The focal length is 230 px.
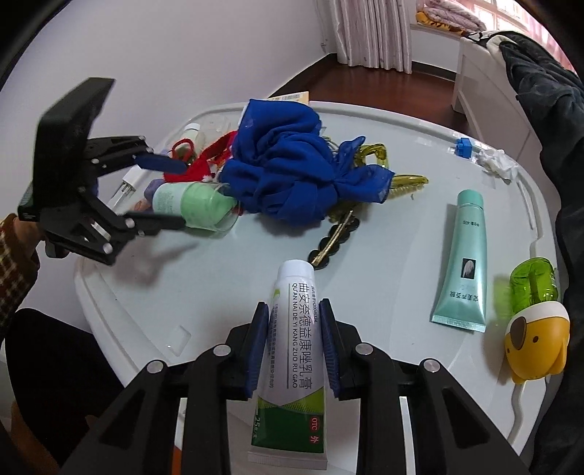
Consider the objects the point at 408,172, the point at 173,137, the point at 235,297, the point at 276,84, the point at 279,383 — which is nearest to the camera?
the point at 279,383

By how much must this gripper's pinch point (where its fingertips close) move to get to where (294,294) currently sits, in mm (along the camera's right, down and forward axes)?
(-1, -15, -12)

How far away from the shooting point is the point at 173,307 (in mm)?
185

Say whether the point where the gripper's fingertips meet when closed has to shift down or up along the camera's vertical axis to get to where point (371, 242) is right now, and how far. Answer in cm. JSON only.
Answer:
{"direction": "up", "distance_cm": 4.6}

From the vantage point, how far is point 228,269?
7.63 inches

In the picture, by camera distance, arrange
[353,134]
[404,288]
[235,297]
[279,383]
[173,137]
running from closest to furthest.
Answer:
[279,383] < [404,288] < [235,297] < [353,134] < [173,137]

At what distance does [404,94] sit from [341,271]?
138.6 cm

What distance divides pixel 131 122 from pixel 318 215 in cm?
65.9

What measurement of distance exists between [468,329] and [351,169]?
0.163 meters

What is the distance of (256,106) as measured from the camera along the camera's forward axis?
17.6 centimetres

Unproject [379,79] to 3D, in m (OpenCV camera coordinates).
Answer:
(0.585, -1.197, 1.107)

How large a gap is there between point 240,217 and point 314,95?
4.178 ft

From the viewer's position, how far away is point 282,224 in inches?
8.09

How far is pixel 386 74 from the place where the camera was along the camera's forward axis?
1.139m

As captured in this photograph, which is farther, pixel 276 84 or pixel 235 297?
pixel 276 84

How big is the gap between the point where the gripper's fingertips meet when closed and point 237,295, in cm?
7.0

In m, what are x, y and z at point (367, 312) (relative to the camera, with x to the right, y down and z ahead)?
(0.053, 0.043, 0.153)

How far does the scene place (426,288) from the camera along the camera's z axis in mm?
150

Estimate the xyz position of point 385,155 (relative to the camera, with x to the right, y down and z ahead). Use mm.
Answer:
(81, -86, 172)

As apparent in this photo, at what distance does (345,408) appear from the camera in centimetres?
12.2

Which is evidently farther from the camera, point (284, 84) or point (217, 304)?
point (284, 84)

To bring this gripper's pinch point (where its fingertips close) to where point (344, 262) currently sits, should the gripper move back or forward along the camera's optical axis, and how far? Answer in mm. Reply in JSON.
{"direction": "forward", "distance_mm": 46}

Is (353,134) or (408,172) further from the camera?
(353,134)

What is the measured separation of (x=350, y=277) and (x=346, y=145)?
11.6 centimetres

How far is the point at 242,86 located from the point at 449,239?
1010 millimetres

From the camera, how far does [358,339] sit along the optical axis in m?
0.086

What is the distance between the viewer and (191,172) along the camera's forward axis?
24.7cm
